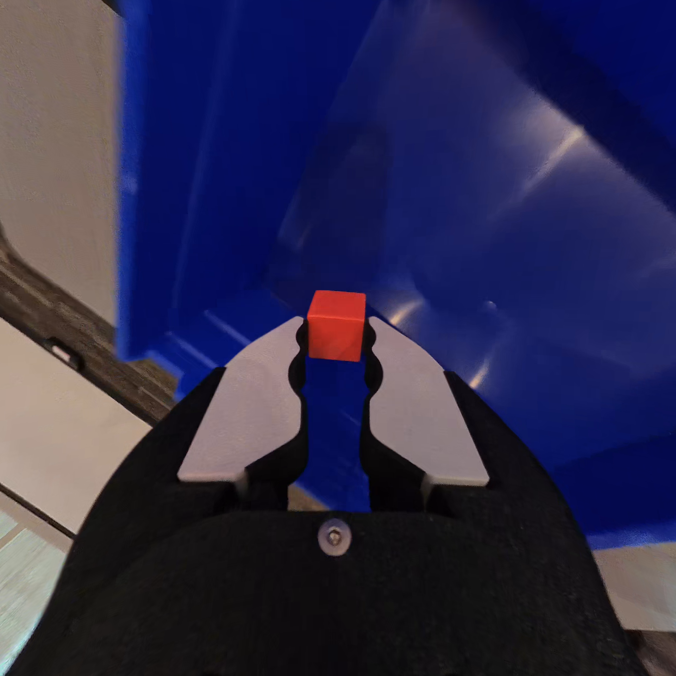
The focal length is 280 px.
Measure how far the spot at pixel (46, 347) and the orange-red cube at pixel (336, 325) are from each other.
2.993 metres

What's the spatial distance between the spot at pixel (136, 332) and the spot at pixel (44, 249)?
0.267 metres

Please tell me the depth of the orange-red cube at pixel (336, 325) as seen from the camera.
0.126 metres

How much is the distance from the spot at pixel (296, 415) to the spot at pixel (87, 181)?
0.276 metres

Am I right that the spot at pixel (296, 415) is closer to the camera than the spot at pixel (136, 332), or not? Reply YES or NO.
YES

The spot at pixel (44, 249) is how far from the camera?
0.287 metres

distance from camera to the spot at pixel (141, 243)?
0.102 metres

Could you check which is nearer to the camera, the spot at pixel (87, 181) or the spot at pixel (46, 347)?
The spot at pixel (87, 181)

